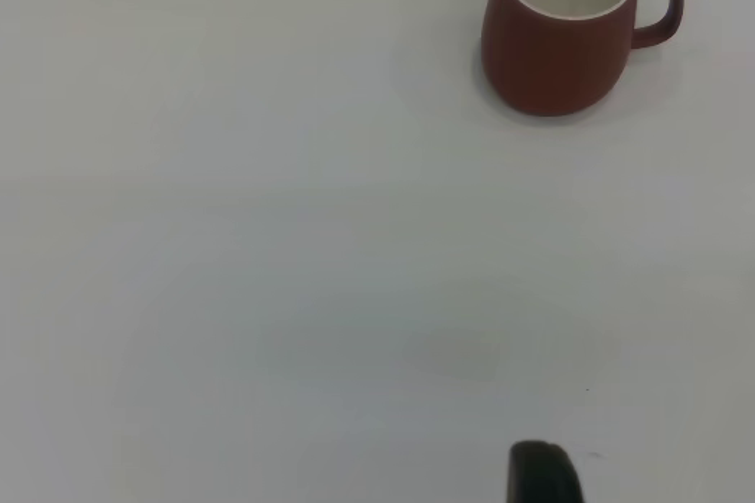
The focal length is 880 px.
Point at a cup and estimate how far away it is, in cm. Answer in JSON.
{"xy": [559, 32], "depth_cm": 49.9}
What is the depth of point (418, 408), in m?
0.484
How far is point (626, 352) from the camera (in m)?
0.496
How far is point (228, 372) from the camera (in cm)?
49.7
